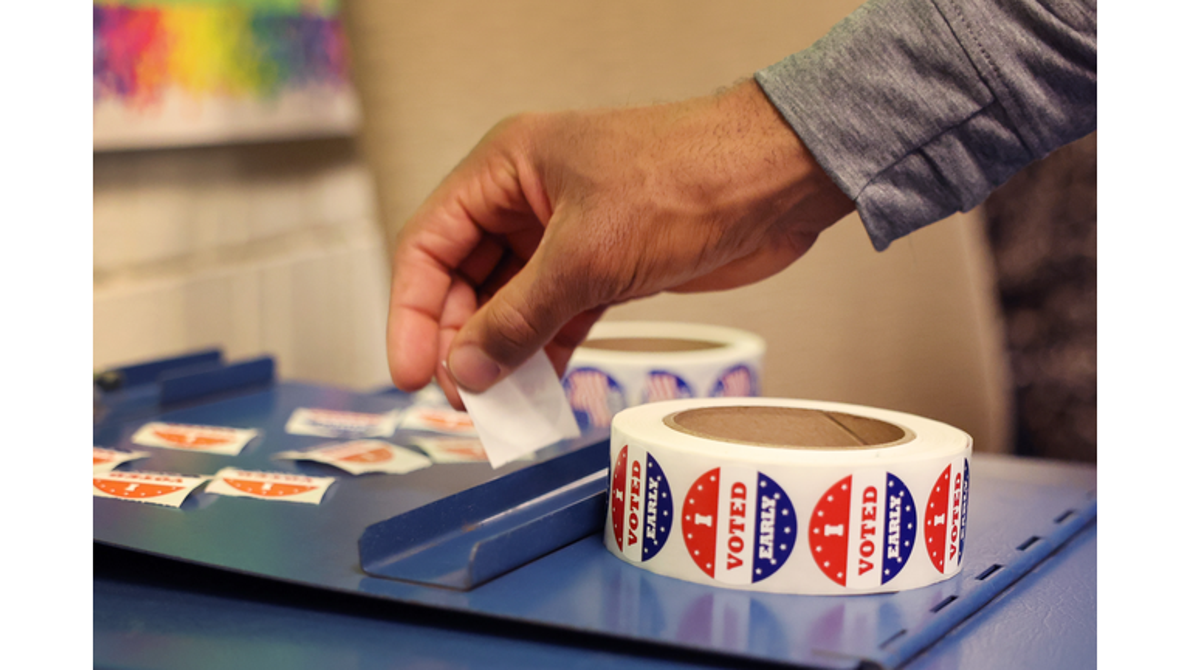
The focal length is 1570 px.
**Question:** What is the distance between the camera and the cardboard roll core at 786,428? (Unit: centimeters) Round it. Number only.
**Answer:** 48

**Question:** I need the length of the cardboard roll core at 786,428. (Unit: centimeters) Round it. Number only.
**Answer:** 8

